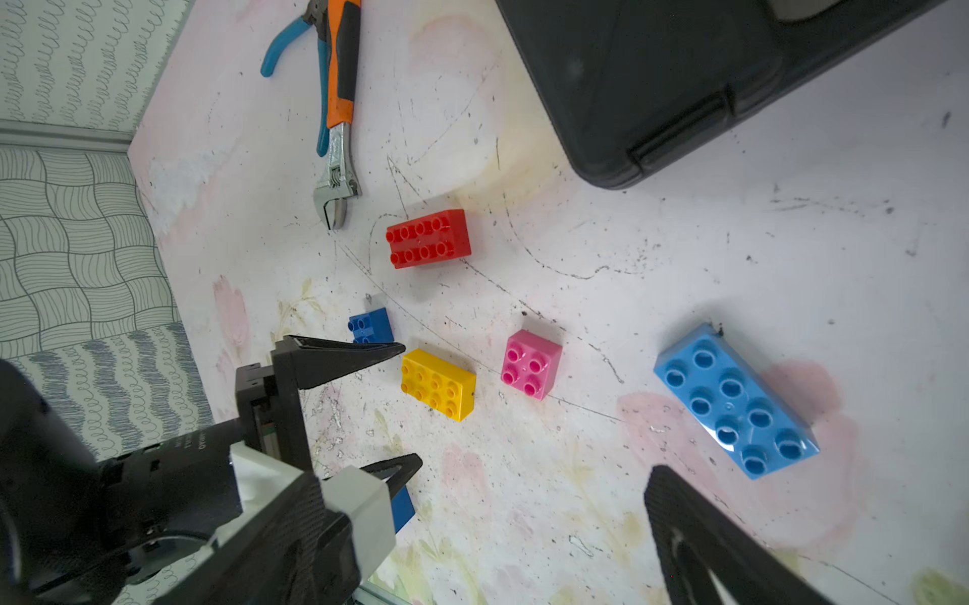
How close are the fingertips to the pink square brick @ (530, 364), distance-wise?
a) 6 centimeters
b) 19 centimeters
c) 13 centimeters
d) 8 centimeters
c

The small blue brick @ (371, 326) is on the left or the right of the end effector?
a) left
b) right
a

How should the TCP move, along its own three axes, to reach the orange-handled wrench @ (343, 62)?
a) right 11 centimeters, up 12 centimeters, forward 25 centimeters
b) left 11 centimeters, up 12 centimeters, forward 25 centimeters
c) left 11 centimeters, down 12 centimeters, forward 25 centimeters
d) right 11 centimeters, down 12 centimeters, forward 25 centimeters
b

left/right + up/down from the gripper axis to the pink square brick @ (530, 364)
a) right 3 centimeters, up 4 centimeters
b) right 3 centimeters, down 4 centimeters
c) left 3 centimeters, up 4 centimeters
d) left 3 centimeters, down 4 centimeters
b

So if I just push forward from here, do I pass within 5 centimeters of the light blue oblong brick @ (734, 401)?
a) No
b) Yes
a

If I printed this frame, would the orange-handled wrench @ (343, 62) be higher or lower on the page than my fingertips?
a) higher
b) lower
a

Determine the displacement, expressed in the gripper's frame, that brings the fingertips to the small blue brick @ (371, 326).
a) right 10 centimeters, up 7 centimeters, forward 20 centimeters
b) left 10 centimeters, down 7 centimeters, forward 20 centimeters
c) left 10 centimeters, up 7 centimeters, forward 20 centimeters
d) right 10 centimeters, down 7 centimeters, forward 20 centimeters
b

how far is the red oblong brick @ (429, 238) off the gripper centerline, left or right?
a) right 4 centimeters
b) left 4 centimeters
b

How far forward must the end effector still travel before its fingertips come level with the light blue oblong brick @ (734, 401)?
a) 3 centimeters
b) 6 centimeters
b

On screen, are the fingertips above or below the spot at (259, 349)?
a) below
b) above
a

